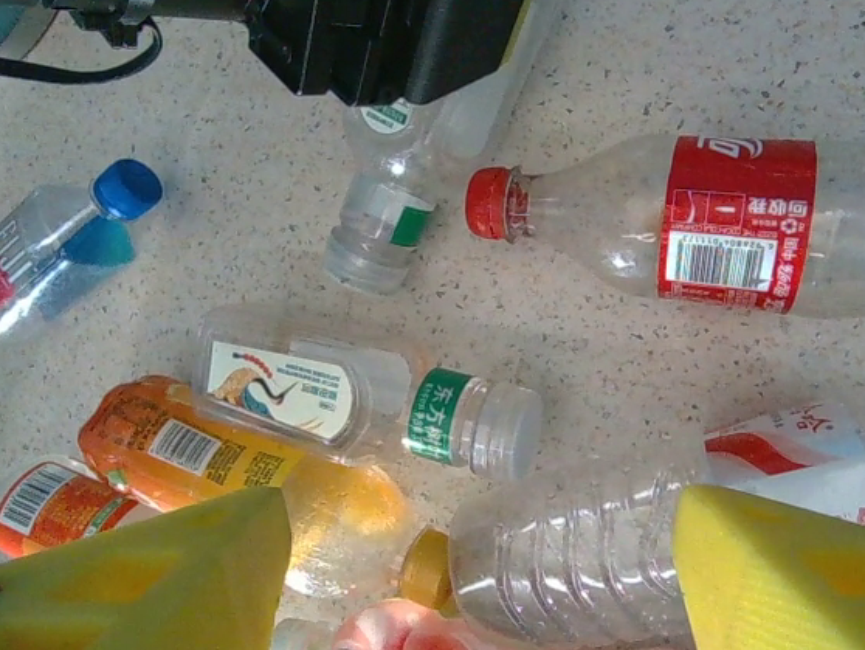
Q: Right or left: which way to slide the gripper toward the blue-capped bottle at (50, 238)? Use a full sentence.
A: In the photo, the blue-capped bottle at (50, 238) is found to the left of the gripper.
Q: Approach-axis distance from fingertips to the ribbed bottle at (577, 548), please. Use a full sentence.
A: The gripper's remaining advance to be level with the ribbed bottle at (577, 548) is 9.6 centimetres.
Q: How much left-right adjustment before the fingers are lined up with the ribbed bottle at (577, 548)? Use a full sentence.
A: The horizontal offset in the image from the tool tip to the ribbed bottle at (577, 548) is 3.9 centimetres right.
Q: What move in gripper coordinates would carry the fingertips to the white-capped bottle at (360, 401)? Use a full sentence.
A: The TCP reaches the white-capped bottle at (360, 401) after a tool-frame translation of 4.8 centimetres left, 8.2 centimetres down and 13.9 centimetres forward.
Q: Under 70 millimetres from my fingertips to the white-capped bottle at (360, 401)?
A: Nope
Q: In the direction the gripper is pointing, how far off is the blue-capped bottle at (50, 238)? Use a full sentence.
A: Measured along the approach axis, the fingertips are short of the blue-capped bottle at (50, 238) by 24.4 centimetres.
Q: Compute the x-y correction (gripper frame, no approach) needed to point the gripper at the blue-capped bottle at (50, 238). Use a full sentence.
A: To line the gripper up with the blue-capped bottle at (50, 238) in its own frame, it should move 23.7 centimetres left and 5.0 centimetres down.
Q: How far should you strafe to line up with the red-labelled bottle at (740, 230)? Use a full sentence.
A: Taken left-right from the claw, the red-labelled bottle at (740, 230) is located 8.6 centimetres right.
